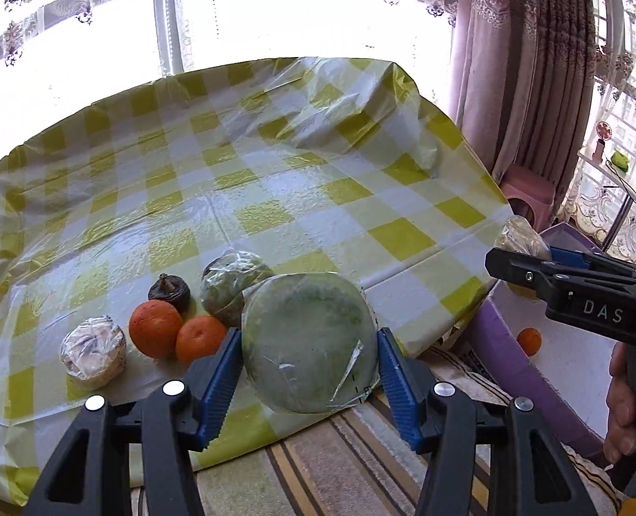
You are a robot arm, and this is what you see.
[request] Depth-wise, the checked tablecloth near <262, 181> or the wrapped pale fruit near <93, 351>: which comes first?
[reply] the wrapped pale fruit
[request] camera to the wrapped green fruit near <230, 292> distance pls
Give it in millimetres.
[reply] ~187 mm
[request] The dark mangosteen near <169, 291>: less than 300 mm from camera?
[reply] yes
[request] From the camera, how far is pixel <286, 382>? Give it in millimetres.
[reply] ~97 mm
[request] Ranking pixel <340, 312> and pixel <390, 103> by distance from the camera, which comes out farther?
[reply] pixel <390, 103>
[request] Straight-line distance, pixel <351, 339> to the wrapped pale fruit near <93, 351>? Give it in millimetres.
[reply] ~192 mm
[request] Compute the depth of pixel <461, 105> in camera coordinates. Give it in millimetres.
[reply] ~893 mm
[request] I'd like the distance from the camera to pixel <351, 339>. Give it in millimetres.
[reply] ~110 mm
